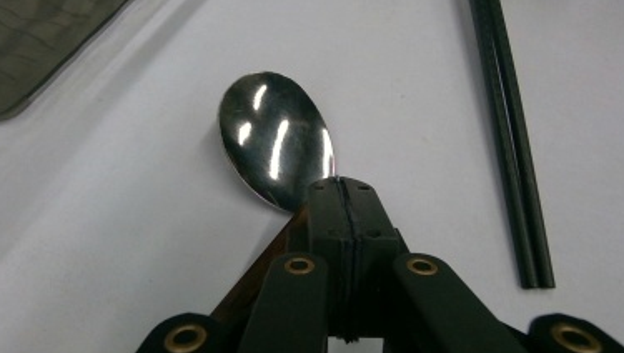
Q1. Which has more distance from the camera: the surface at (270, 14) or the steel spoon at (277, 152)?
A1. the surface at (270, 14)

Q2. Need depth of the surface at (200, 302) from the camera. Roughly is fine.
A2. 11 centimeters

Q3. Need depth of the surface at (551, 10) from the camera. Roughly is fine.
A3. 18 centimeters

